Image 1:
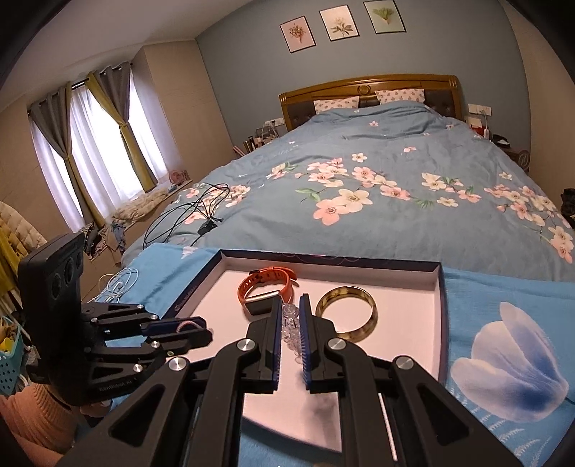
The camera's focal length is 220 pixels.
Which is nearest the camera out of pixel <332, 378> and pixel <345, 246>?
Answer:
pixel <332, 378>
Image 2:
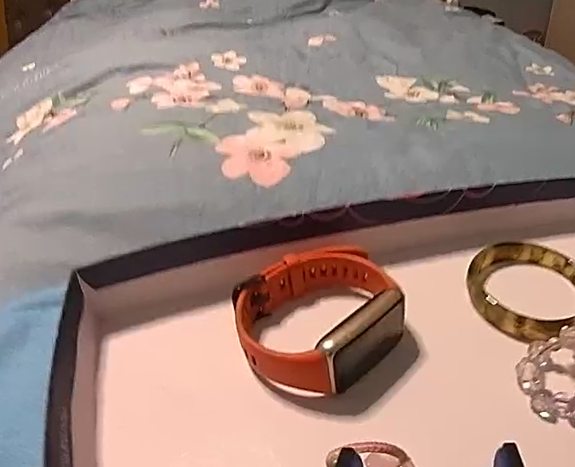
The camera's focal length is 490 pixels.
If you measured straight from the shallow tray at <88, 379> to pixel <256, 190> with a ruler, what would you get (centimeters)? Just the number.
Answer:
26.0
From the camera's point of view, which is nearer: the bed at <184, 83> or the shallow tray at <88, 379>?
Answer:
shallow tray
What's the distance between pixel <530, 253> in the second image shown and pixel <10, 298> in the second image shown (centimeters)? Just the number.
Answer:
36.6
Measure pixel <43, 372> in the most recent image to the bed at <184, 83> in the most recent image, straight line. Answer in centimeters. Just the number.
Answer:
53.1
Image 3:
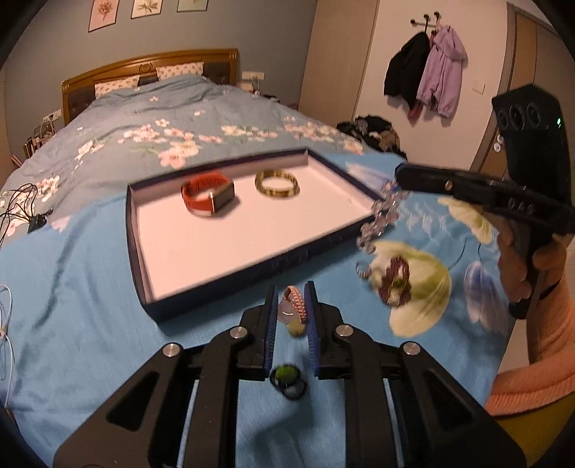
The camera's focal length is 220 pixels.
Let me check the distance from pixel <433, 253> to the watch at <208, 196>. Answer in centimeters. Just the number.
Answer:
29.7
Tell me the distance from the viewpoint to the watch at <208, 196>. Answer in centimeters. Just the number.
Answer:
23.4
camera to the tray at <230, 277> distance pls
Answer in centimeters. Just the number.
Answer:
16.0
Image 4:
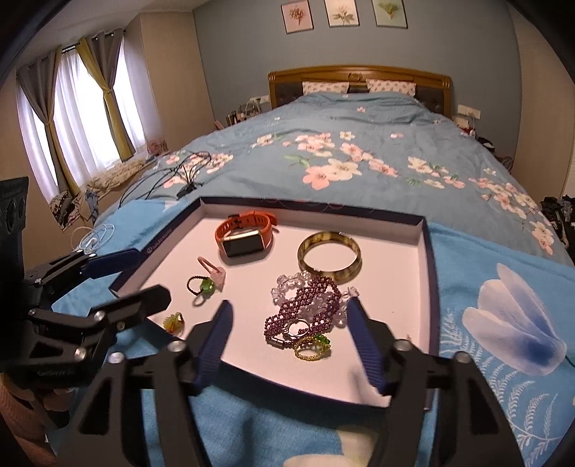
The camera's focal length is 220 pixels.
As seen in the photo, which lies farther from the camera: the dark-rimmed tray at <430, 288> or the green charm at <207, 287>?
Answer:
green charm
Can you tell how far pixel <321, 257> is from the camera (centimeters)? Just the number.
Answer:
21.8
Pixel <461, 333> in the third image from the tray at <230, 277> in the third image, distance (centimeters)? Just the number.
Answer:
24.3
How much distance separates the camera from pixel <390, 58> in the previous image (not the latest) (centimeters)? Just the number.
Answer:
126.7
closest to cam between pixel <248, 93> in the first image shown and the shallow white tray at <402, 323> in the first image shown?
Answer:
shallow white tray at <402, 323> in the first image shown
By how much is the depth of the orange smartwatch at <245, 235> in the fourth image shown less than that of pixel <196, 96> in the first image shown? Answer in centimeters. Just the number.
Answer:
184.1
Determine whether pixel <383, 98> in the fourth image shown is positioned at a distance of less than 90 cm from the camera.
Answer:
No
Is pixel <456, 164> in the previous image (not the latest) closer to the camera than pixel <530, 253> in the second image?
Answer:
No
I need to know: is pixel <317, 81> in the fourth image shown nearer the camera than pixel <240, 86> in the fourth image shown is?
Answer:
Yes
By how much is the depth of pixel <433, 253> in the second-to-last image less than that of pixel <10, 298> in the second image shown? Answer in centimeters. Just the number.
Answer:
8.9
